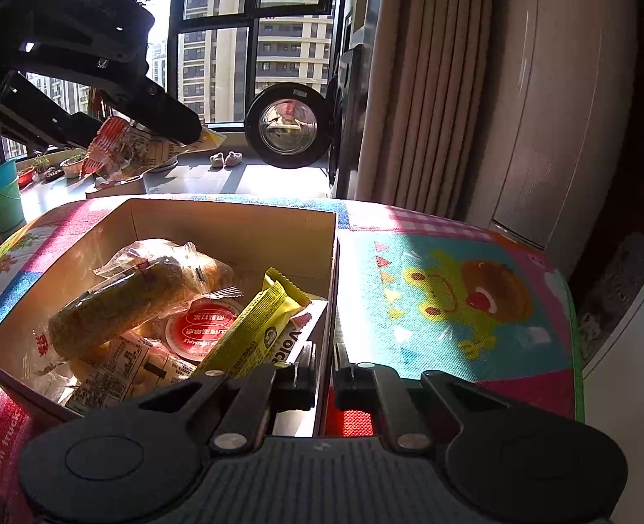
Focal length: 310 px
Need the closer of pixel x=467, y=258 and pixel x=206, y=90 to the camera. Use a full sentence.
Of pixel x=206, y=90 and pixel x=467, y=258, the one nearer the lens is pixel x=467, y=258.
depth of pixel x=527, y=237
Measure in cm. Use a full sentence.
The depth of pixel x=527, y=237 is 57.5 centimeters.
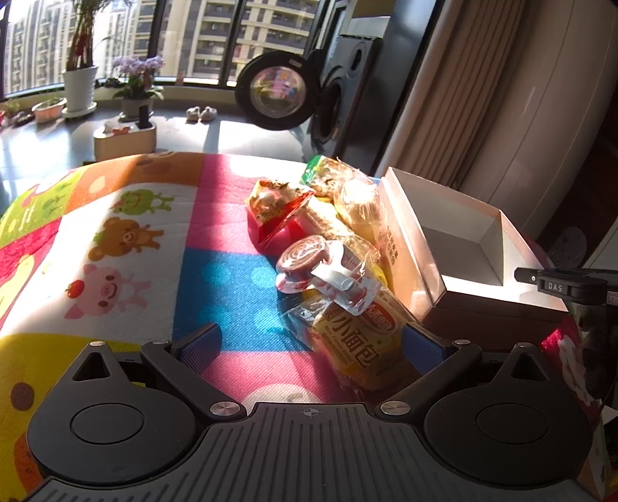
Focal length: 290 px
Need the closer of pixel x=254, y=94 and pixel x=521, y=367 to the camera. Use a full sentence.
Of pixel x=521, y=367 and pixel x=254, y=94, the one nearer the lens is pixel x=521, y=367.
depth of pixel x=204, y=399
Measure in cm. Use a full sentence.
The depth of pixel x=204, y=399 is 6.3 centimeters.
